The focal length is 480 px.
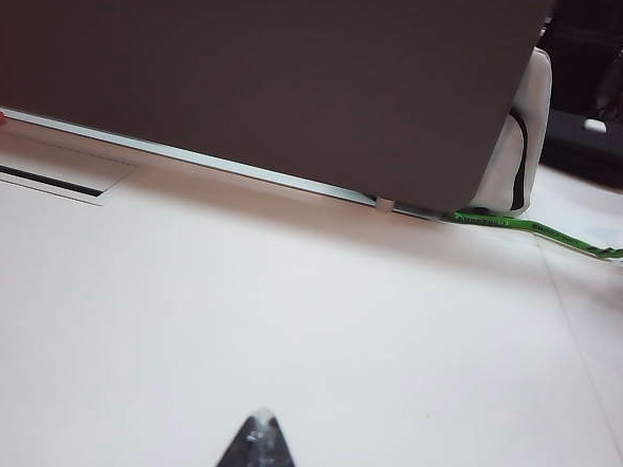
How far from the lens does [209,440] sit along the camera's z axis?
12.29 inches

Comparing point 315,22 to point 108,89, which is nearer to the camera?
point 315,22

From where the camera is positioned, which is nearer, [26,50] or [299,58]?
[299,58]

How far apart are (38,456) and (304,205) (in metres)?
0.389

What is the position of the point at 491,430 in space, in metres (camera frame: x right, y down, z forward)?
(0.132, 0.145, 0.357)

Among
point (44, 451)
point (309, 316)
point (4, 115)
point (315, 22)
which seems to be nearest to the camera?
point (44, 451)

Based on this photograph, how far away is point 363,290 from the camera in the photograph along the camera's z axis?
47.4 cm

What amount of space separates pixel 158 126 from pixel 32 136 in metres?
0.172

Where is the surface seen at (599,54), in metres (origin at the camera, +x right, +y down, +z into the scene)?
(1.448, -0.903, 2.440)

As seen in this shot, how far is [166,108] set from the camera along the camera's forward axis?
60.3 centimetres

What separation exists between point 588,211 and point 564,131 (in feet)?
0.855

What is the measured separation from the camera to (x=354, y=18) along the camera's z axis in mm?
504

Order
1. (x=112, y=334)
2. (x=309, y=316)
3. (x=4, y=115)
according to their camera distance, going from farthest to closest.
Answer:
(x=4, y=115) > (x=309, y=316) > (x=112, y=334)

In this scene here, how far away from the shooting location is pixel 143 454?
0.974 feet

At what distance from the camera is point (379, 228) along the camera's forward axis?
1.910 ft

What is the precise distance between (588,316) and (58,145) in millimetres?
659

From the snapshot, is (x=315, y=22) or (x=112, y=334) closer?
(x=112, y=334)

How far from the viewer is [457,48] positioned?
500 millimetres

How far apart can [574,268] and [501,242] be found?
3.40 inches

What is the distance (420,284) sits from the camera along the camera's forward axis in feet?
1.638

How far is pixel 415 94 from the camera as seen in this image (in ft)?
1.747

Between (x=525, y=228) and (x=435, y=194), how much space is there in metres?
0.148

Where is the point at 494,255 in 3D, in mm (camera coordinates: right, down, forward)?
(217, 26, 576)
